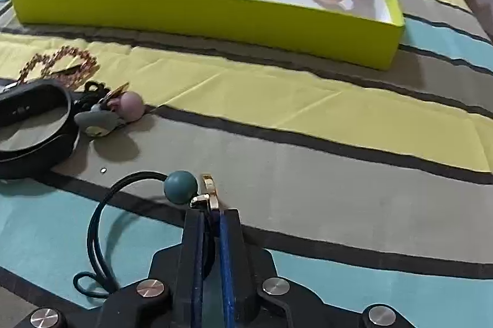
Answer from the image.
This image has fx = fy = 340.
Input: Suppose two grippers wait at opposite side edges of the image. Which one, left or right, has the shorter reach to the shallow lime-green cardboard box at x=335, y=34?
Output: right
Input: Drag the shallow lime-green cardboard box at x=335, y=34 horizontally toward the nearest side edge of the frame. Which of its sides is at the back, right or left?
Output: left
